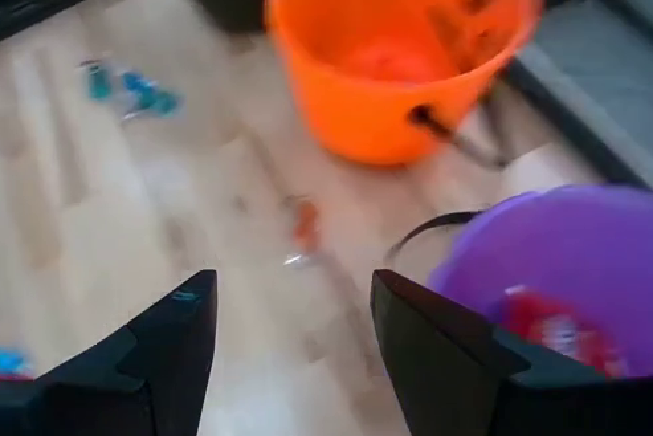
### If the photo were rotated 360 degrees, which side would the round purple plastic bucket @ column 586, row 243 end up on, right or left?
right

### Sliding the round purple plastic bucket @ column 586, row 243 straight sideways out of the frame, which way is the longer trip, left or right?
left

